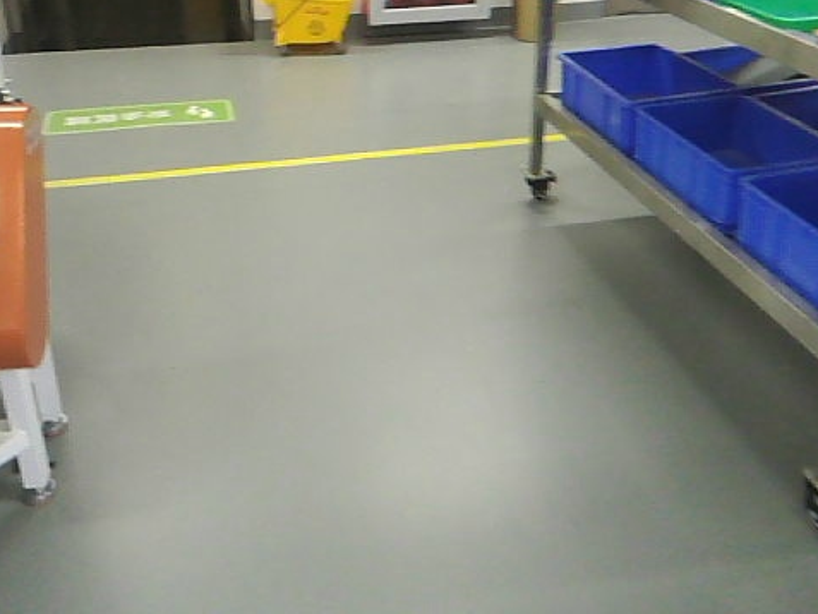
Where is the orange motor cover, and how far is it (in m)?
(9, 295), 1.382 m
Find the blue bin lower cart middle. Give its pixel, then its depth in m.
(717, 141), 2.280 m
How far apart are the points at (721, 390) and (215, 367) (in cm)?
123.1
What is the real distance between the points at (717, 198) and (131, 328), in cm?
152.1
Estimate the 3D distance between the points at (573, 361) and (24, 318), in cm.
125.2
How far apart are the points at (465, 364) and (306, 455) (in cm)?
50.7
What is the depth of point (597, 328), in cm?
217.0
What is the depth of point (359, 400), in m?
1.991
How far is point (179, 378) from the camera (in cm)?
207.6
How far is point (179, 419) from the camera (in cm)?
197.9
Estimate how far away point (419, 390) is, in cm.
199.9
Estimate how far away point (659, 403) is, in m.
2.011
